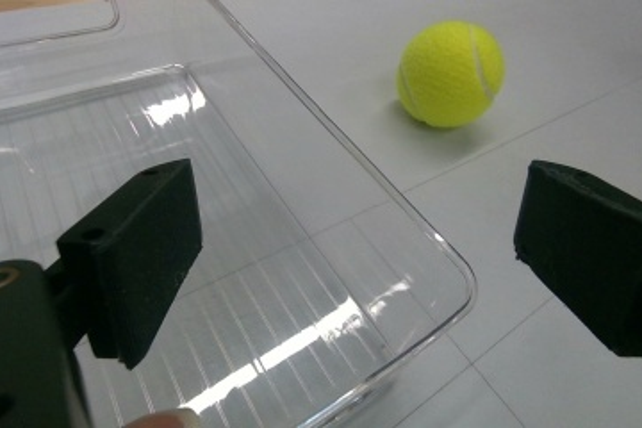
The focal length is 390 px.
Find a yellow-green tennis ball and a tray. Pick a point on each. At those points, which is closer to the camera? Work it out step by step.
Yellow-green tennis ball: pixel (450, 75), depth: about 22.6 cm
Tray: pixel (329, 284), depth: about 18.3 cm
Depths: 18.3 < 22.6
Closer to the camera: tray
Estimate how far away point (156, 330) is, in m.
0.08
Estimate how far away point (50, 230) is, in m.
0.18
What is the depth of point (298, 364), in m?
0.16
